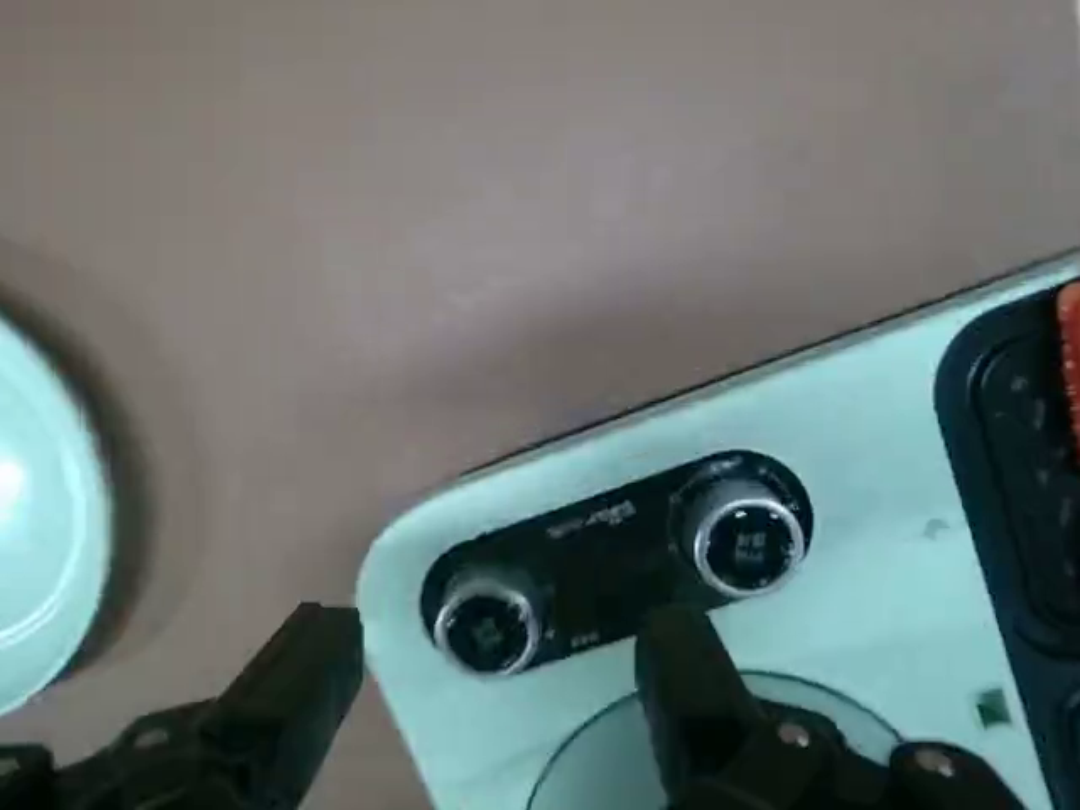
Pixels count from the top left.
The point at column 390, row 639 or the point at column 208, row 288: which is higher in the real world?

The point at column 390, row 639.

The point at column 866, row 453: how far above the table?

Approximately 5.5cm.

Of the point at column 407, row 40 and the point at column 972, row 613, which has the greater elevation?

The point at column 972, row 613.

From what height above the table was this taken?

Approximately 25.9cm.

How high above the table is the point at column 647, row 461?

Approximately 5.5cm.

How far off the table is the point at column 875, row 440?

Approximately 5.5cm.

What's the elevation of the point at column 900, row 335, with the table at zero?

Approximately 5.4cm.

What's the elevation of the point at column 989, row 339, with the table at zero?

Approximately 5.4cm.

